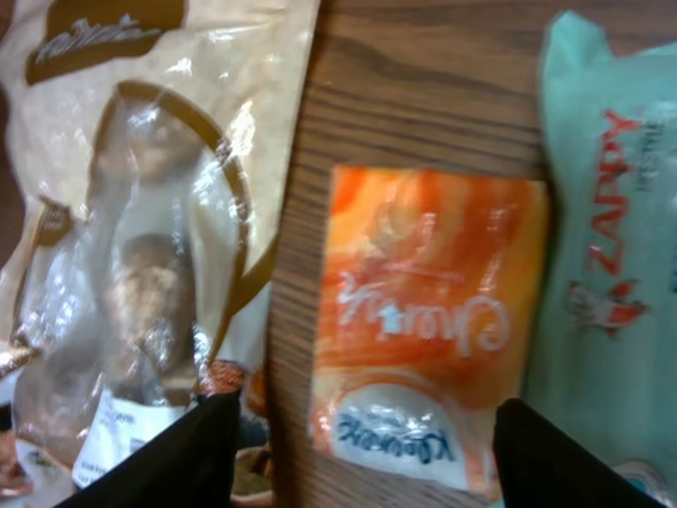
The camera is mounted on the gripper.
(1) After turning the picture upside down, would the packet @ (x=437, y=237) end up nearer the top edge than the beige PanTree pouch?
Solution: Yes.
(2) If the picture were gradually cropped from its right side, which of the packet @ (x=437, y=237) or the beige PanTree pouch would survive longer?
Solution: The beige PanTree pouch.
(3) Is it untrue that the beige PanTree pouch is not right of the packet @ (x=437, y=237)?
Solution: No.
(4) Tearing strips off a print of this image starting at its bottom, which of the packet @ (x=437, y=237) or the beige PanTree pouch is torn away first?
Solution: The packet.
